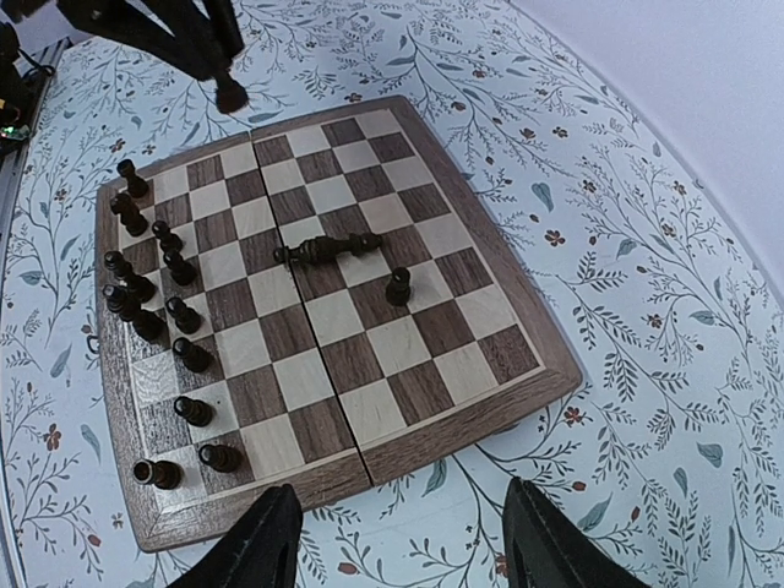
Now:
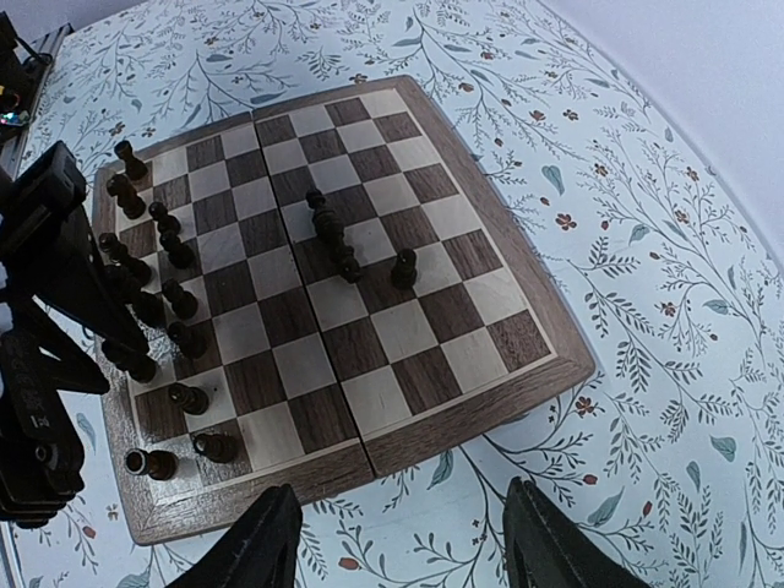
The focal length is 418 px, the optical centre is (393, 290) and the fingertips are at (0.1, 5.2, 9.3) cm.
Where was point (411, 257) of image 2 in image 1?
[405, 275]
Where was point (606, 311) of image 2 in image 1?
[594, 324]
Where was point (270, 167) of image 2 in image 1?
[268, 186]
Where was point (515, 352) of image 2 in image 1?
[504, 365]
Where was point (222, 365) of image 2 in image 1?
[224, 379]
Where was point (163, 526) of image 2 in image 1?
[168, 533]
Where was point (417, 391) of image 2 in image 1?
[411, 403]
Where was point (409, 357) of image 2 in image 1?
[404, 370]
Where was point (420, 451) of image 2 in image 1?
[415, 460]
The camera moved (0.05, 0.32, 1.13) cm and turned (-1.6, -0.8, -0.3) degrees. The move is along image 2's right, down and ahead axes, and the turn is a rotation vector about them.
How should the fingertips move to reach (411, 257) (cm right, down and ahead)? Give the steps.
Same point in image 1: (405, 275)
Lens distortion: small
Corrected for the turn = (405, 275) rotated by (1.6, 0.8, 0.3) degrees = (411, 263)
Shift in y = 263 - 257 = 6 px, too small to triangulate
Depth by eye ≈ 22.6 cm
Right of the camera = (x - centre x) × depth / focal length = (411 - 393) × 22.6 / 418 = 1.0 cm
Down from the camera = (y - centre y) × depth / focal length = (257 - 290) × 22.6 / 418 = -1.8 cm
Offset = (right, down, depth) - fingertips = (1.0, -1.8, 22.6) - (0.1, 5.2, 9.3) = (0.9, -7.0, 13.3) cm
Between the fingers? no
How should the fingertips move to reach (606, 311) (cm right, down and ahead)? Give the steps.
Same point in image 1: (594, 324)
Lens distortion: too large to triangulate
Depth by eye ≈ 27.1 cm
Right of the camera ≈ 15.2 cm
Down from the camera ≈ 1.5 cm
Offset = (right, down, depth) - fingertips = (15.2, 1.5, 27.1) - (0.1, 5.2, 9.3) = (15.1, -3.7, 17.8) cm
Between the fingers? no
